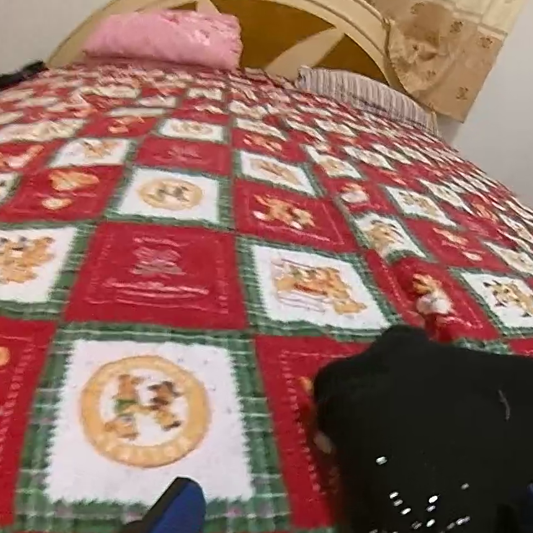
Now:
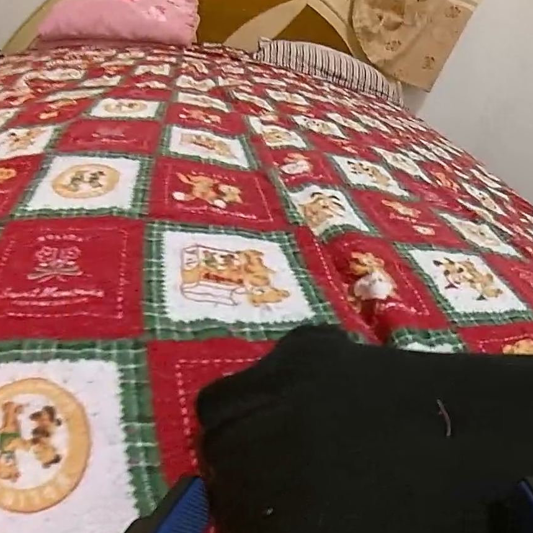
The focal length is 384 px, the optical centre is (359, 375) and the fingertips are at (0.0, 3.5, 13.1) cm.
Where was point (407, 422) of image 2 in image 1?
[479, 402]
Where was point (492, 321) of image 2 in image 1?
out of view
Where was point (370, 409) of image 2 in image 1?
[451, 390]
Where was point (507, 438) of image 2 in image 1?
out of view
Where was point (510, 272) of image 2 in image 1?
out of view
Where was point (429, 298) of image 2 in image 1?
[482, 314]
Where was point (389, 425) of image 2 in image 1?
[466, 403]
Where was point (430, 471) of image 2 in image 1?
[499, 439]
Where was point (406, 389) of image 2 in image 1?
[474, 380]
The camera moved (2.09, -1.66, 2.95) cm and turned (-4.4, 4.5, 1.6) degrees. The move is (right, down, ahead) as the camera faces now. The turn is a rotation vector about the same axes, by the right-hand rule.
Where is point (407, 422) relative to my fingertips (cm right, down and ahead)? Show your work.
Same point in image 1: (479, 402)
Lens distortion: small
Corrected for the turn = (479, 402) rotated by (4.4, -4.5, -1.6) degrees = (447, 369)
Shift in y = 369 - 422 = -53 px
Pixels from centre = 369 - 375 = -6 px
Depth = (focal length * move down - pixels from centre * move ahead) / shift = (384 * (-1.66) - (-6) * 2.95) / (-53) = (-637.44 - (-17.7)) / (-53) = -619.74 / (-53) = 11.7 cm
Right of the camera = (x - centre x) * depth / focal length = (407 - 359) * 11.7 / 384 = 1.5 cm
Down from the camera = (y - centre y) * depth / focal length = (422 - 375) * 11.7 / 384 = 1.4 cm
Offset = (right, down, depth) - fingertips = (1.5, 1.4, 11.7) - (0.0, 3.5, 13.1) = (1.5, -2.1, -1.4) cm
Between the fingers? no
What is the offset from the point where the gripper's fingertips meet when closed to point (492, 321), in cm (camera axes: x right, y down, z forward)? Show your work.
Same point in image 1: out of view, so can't triangulate
Depth ~ 22.5 cm
Right of the camera ~ 8.3 cm
Down from the camera ~ -3.3 cm
Offset = (right, down, depth) - fingertips = (8.3, -3.3, 22.5) - (0.0, 3.5, 13.1) = (8.3, -6.8, 9.4) cm
Between the fingers? no
